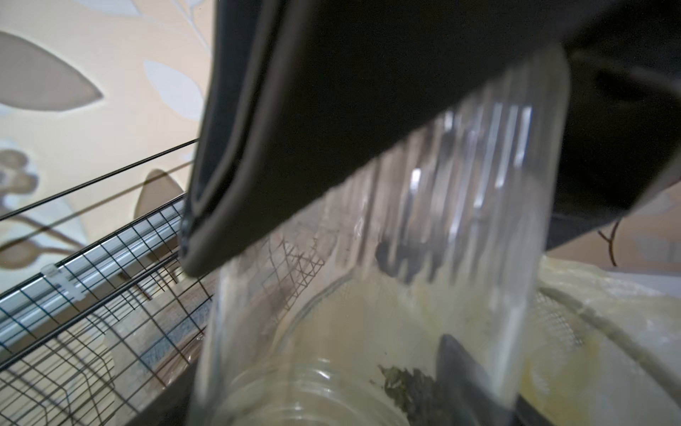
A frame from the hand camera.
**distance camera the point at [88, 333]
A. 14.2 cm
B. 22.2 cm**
B.

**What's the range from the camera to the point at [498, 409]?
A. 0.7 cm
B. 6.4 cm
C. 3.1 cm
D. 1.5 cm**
B.

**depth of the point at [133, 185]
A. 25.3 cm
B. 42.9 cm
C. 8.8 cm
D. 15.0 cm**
A.

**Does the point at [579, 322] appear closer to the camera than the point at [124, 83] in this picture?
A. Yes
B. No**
A.

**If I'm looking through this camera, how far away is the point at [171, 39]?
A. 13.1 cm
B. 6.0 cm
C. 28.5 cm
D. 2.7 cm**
C.

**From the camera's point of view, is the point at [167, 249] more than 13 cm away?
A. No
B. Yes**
B.

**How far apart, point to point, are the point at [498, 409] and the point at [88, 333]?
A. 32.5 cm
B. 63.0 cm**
A.

